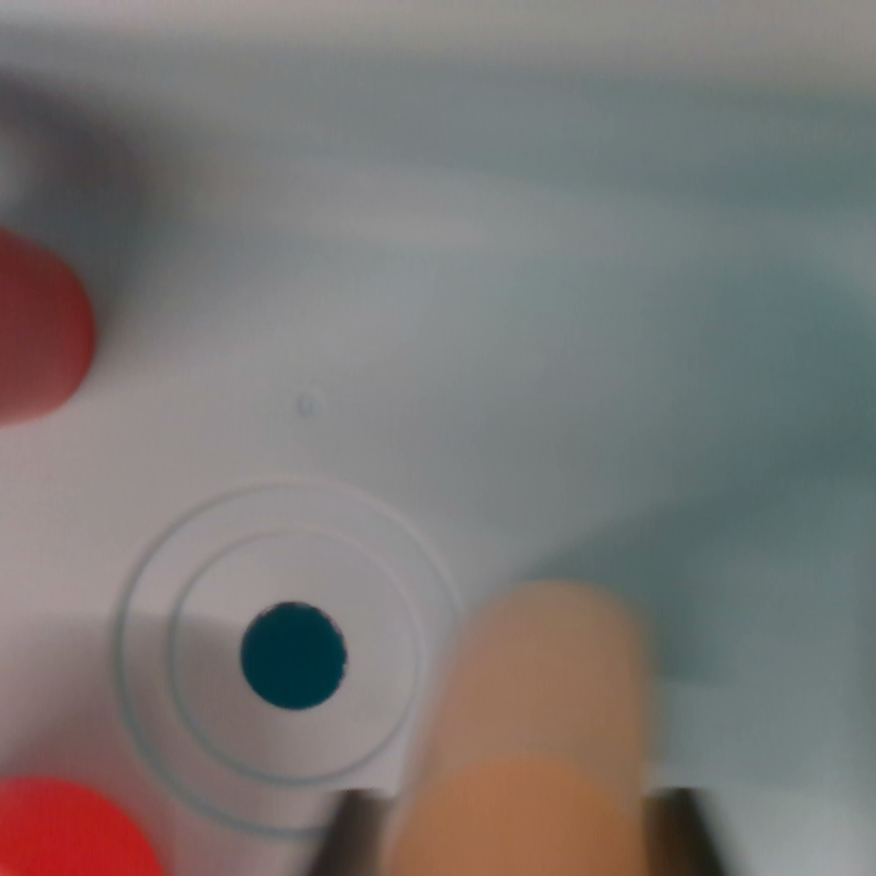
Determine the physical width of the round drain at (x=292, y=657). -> roughly 5.9 centimetres
